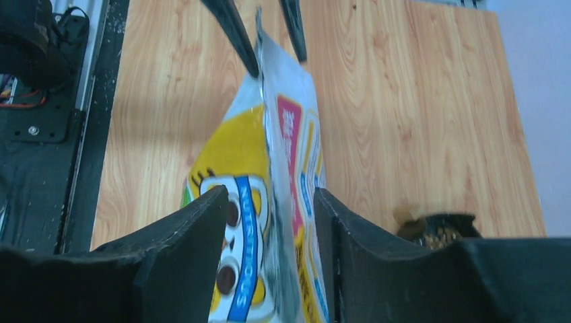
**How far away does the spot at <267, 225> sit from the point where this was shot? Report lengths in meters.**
Looks like 0.191 m.

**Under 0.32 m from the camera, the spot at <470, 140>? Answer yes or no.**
no

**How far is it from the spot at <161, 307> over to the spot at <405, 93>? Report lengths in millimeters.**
That's roughly 530 mm.

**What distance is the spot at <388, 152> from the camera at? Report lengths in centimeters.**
About 47.4 cm.

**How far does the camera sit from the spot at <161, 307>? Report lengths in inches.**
Maybe 2.6 in.

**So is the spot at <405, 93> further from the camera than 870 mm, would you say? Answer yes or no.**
no

